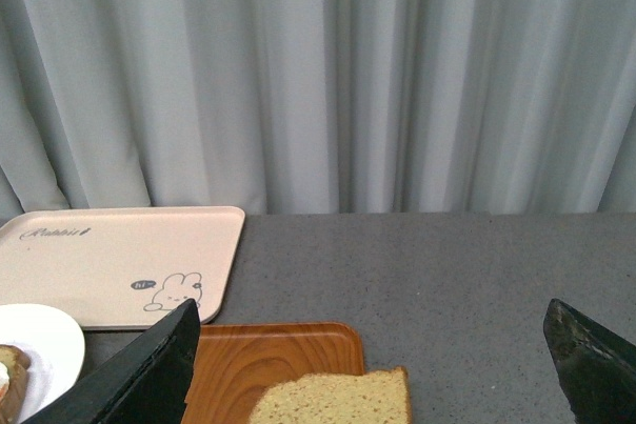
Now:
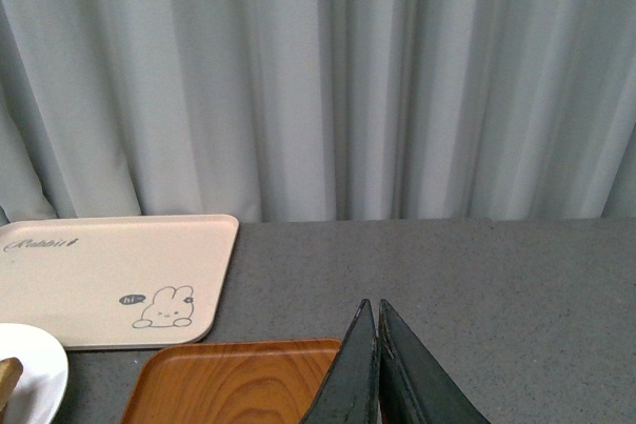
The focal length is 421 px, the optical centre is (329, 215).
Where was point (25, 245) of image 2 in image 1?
[40, 234]
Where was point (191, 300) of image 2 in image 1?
[199, 285]
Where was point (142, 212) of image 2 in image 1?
[152, 203]
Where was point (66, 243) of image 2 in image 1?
[79, 232]
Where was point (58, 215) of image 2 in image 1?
[71, 205]
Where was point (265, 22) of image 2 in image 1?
[273, 20]
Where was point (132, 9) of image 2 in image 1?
[145, 8]
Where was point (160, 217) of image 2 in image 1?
[169, 208]
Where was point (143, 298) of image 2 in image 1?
[154, 283]
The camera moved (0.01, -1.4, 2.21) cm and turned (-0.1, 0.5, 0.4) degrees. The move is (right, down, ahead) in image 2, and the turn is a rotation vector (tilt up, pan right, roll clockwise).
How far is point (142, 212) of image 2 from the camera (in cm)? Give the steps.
In image 1: (152, 203)
Lens distortion: small
Without the rotation = (152, 203) rotated by (0.1, -0.5, -0.4) degrees = (148, 203)
Parallax in y = 203 - 212 = -9 px, too small to triangulate
Depth by eye ~ 69.0 cm
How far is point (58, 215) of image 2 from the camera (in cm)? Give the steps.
In image 1: (71, 205)
Lens distortion: small
Without the rotation = (71, 205) rotated by (0.1, -0.5, -0.4) degrees = (66, 206)
Parallax in y = 206 - 215 = -9 px, too small to triangulate
Depth by eye ~ 68.5 cm
